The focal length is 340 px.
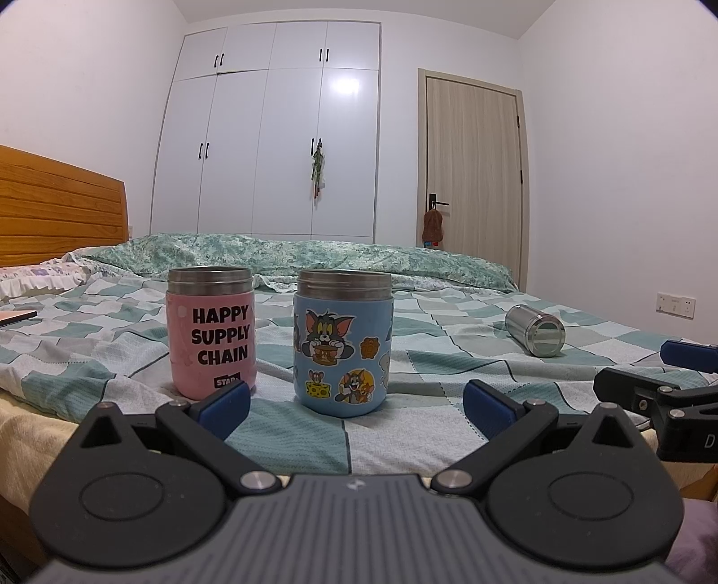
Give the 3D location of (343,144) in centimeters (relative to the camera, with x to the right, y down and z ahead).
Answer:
(-11.6, -112.0, 224.5)

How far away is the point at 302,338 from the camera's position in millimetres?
257

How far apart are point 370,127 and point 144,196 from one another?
70.68 inches

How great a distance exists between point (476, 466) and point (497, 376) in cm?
30.9

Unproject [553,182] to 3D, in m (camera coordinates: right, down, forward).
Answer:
(1.435, -0.864, 2.064)

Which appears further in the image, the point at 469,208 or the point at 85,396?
the point at 469,208

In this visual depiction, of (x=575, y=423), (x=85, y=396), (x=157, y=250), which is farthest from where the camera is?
(x=157, y=250)

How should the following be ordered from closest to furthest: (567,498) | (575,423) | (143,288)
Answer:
(567,498)
(575,423)
(143,288)

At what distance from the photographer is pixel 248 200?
2256 mm

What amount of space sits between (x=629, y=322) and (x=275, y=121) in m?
2.668

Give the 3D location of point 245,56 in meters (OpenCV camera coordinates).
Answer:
(-0.935, -1.987, 2.094)

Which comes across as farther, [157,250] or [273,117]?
[273,117]

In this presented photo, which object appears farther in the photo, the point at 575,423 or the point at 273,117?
the point at 273,117

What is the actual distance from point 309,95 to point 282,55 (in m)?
0.482

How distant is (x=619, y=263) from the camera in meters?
1.454

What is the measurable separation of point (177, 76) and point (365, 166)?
73.90 inches

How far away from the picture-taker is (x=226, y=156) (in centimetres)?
220.2

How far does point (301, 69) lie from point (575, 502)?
2.832 meters

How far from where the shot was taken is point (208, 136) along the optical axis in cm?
217.2

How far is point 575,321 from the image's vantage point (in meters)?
0.597

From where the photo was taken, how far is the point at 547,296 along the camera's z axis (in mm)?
2195

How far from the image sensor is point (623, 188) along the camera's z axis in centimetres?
136.6

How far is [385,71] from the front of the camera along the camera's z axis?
218.6cm
